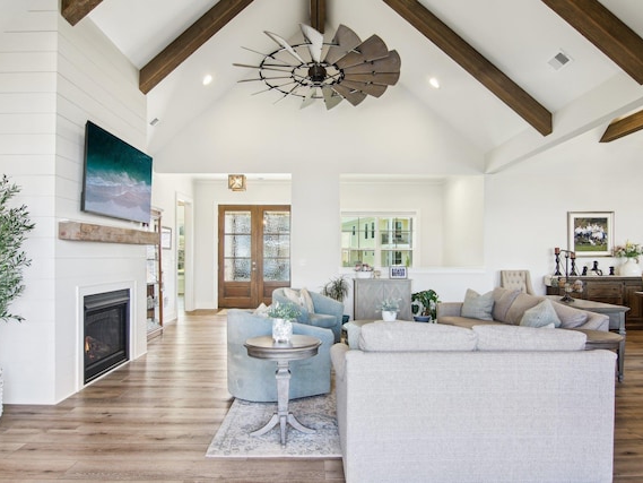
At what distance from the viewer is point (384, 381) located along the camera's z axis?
2486 mm

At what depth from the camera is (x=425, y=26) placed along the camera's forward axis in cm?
538

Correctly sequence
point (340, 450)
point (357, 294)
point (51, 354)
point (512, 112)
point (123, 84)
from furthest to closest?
point (357, 294) > point (512, 112) > point (123, 84) > point (51, 354) > point (340, 450)

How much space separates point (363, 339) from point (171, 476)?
1.39 m

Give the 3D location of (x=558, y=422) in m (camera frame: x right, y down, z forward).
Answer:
(1.32, 1.01, 2.52)

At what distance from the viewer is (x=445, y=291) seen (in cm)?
754

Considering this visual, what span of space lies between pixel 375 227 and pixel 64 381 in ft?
22.3

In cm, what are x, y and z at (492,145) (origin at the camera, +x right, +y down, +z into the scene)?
(268, -151, 708)

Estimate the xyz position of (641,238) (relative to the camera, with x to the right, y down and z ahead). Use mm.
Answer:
(5479, -58, 7739)

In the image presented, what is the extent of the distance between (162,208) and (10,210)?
4105mm

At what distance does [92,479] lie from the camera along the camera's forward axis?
2.62 m

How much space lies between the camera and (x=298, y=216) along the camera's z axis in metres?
7.44

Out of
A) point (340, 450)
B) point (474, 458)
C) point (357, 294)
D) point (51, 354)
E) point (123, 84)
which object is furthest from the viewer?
point (357, 294)

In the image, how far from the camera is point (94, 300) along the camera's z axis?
4.49 metres

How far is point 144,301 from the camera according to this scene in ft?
18.7

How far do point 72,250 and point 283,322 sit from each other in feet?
7.23

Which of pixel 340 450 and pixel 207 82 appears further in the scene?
pixel 207 82

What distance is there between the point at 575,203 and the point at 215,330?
21.2 ft

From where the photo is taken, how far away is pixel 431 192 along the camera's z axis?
9.66 metres

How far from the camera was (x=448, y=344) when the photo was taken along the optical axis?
2.60 m

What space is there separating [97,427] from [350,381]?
2144mm

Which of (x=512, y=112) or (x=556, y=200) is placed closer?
(x=512, y=112)

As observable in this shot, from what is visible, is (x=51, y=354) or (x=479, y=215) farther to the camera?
(x=479, y=215)
